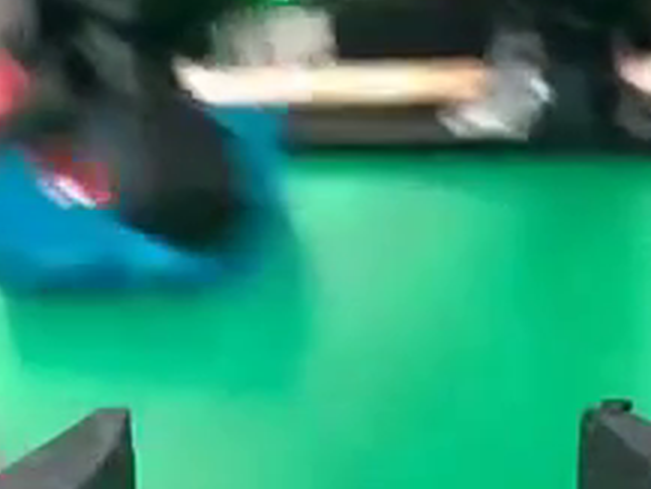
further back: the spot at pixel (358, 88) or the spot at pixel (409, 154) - the spot at pixel (358, 88)
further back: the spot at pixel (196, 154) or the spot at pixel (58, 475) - the spot at pixel (196, 154)
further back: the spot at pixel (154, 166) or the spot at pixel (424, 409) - the spot at pixel (424, 409)
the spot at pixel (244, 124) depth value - 627 millimetres
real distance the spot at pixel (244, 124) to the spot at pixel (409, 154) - 127 millimetres
